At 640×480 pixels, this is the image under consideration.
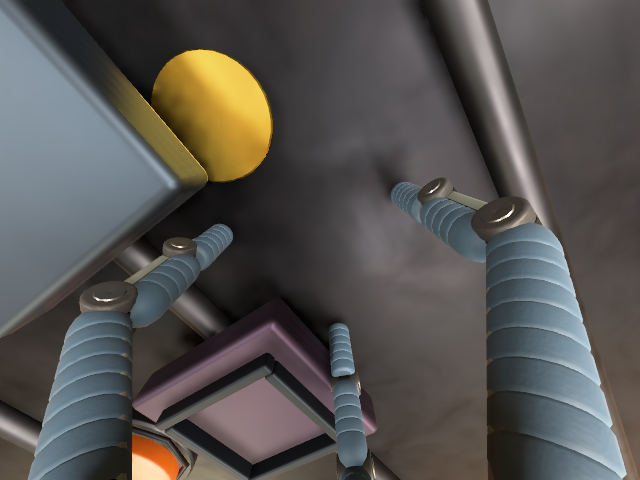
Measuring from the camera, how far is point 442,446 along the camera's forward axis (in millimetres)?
256

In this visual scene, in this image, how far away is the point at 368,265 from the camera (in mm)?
170

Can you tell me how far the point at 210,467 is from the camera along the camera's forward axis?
265mm

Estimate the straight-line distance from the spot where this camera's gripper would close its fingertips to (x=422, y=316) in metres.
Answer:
0.096

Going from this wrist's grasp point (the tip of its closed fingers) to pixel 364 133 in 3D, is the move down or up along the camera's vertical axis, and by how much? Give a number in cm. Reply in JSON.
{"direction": "up", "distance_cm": 7.8}

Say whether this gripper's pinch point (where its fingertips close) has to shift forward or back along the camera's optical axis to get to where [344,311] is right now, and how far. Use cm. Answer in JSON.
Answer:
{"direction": "forward", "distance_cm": 1.9}

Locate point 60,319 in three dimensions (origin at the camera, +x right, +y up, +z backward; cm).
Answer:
(-20.5, -6.3, -18.5)

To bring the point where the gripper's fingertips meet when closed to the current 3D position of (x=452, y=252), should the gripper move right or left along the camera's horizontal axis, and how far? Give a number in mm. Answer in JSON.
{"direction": "right", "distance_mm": 94}

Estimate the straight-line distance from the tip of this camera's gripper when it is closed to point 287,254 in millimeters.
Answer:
24

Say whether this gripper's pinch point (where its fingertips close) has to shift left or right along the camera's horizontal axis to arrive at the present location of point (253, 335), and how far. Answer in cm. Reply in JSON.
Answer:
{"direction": "left", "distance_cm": 4.1}

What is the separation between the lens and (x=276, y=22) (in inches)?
4.63

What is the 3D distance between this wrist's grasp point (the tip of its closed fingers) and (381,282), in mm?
49

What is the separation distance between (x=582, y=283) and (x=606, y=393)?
0.114 meters

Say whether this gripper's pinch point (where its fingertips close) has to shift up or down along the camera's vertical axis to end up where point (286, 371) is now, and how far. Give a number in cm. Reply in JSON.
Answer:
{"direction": "down", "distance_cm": 6.8}

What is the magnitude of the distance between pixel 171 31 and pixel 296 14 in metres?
0.064

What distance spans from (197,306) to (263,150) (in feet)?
0.387

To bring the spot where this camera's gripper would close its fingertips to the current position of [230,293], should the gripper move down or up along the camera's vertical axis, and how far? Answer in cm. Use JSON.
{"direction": "down", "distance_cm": 2.5}

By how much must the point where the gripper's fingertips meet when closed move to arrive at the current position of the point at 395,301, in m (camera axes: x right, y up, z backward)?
(0.058, -0.033, -0.016)

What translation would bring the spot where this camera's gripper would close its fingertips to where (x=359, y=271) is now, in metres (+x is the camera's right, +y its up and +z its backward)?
(0.028, -0.008, -0.006)

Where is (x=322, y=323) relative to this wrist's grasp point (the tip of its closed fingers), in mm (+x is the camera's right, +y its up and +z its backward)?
(1, -52, -24)
